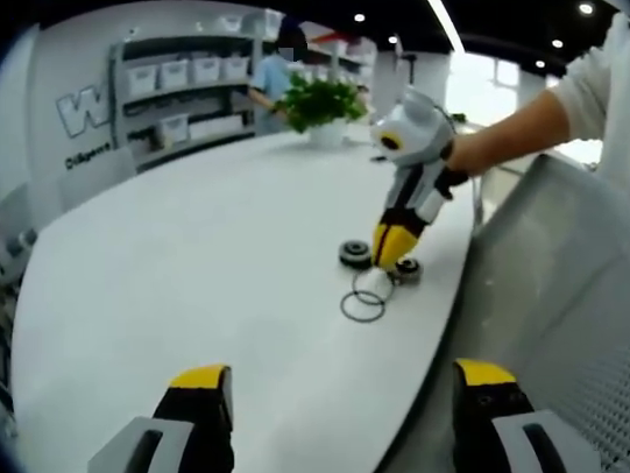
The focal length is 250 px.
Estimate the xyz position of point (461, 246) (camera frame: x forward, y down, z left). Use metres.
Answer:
(0.328, 0.012, -0.221)

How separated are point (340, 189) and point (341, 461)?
0.49 m

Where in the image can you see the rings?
(363, 305)

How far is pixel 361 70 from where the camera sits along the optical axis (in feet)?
12.14

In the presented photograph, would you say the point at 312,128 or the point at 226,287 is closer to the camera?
the point at 226,287

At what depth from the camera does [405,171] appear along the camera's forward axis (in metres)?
0.28

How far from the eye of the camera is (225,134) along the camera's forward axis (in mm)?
2352

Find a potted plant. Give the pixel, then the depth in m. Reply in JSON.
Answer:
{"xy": [318, 105], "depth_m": 0.826}

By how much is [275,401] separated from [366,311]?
0.405 feet

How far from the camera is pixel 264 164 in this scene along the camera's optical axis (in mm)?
744

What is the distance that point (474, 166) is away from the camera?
247 millimetres

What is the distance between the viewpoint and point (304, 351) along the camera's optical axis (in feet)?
0.64

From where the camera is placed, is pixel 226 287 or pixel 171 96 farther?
pixel 171 96

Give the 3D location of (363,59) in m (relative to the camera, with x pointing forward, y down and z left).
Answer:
(3.527, -3.154, -0.778)

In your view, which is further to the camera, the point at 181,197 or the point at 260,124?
the point at 260,124

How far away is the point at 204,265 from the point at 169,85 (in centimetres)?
217.5

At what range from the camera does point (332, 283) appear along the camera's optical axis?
10.68 inches

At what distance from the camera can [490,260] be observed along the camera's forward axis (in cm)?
28.3

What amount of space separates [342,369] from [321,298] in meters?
0.09
